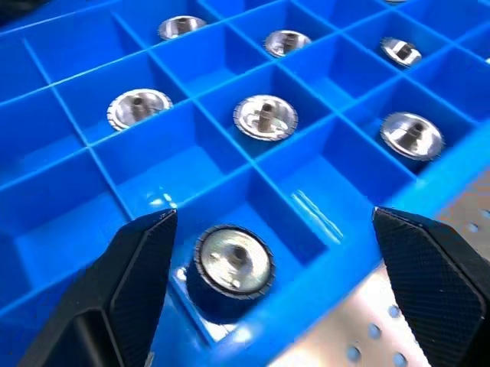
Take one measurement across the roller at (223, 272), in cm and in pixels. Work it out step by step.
Physical size ≈ 4.0 cm
Edge pixels: (193, 302), (260, 239)
Size in pixels = √((260 − 193)² + (302 − 239)²) = 92 px
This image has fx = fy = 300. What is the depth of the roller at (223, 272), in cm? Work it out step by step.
Distance = focal length × physical size / size in pixels = 300 × 4.0 / 92 = 13.0 cm
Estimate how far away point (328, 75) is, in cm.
21.4
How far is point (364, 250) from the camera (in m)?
0.106
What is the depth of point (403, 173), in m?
0.141
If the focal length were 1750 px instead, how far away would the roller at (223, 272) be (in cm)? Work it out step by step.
Distance = focal length × physical size / size in pixels = 1750 × 4.0 / 92 = 76.1 cm
